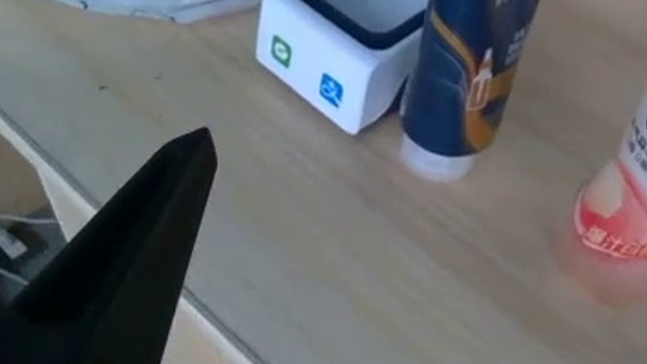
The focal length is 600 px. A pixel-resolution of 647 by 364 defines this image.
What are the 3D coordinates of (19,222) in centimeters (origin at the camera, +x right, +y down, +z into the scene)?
(-73.6, 9.8, 157.5)

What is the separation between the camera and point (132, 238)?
3.60 inches

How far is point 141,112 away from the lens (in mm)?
384

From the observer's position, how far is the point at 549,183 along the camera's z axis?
0.360m

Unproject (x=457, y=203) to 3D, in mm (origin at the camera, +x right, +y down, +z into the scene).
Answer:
(80, 13, 348)

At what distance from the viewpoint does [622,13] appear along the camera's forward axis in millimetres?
491

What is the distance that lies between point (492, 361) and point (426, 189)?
10.9 cm

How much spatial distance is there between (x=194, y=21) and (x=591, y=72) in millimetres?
299

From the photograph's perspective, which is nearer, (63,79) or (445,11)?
(445,11)

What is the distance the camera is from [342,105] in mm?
362

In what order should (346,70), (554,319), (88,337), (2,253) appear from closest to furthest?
(88,337), (554,319), (346,70), (2,253)

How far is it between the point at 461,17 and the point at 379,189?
0.125 metres

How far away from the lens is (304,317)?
0.994 ft

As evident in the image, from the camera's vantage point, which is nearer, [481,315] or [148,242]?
[148,242]

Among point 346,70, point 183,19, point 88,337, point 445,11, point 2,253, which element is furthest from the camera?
point 2,253

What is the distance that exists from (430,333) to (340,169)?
0.114m

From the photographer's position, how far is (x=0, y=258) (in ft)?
5.106

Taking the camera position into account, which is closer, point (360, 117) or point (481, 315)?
point (481, 315)

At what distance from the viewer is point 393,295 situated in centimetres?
31.0

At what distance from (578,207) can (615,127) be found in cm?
14.3

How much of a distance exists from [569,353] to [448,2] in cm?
18.4

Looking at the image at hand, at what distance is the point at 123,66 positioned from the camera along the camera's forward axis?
40.8 cm

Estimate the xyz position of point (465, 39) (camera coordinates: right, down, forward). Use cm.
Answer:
(6.6, -6.6, 26.8)
